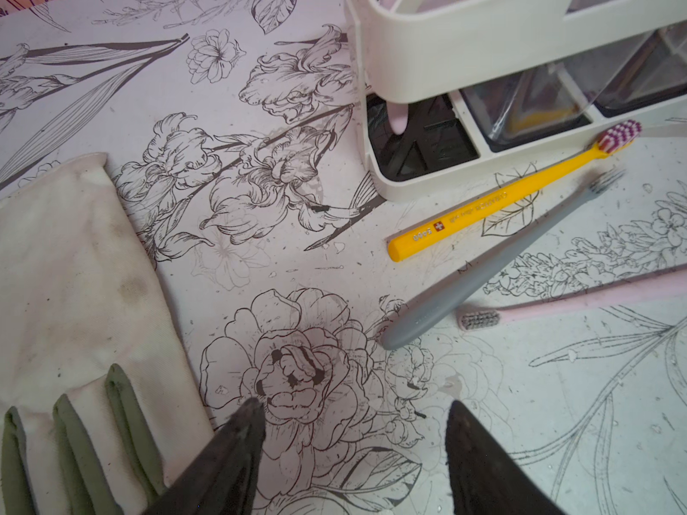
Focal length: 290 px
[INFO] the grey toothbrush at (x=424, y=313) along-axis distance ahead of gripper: 74mm.
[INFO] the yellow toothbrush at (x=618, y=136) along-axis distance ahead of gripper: 136mm.
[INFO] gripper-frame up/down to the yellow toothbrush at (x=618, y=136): Up: 66mm.
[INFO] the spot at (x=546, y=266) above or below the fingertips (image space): Above.
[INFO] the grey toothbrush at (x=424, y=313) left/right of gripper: Right.
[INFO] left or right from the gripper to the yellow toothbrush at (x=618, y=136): Right.
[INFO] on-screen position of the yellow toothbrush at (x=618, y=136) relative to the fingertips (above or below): Above.
